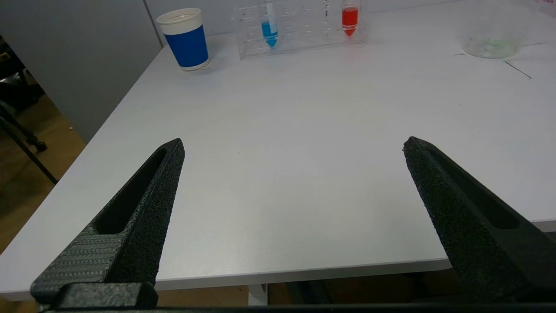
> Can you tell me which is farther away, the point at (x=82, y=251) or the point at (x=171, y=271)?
point at (x=171, y=271)
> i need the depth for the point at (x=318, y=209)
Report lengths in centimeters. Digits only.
26.6
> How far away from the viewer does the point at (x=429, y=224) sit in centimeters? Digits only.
23.6
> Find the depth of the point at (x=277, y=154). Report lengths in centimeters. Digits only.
33.2
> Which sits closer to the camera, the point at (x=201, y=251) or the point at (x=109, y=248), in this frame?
point at (x=109, y=248)
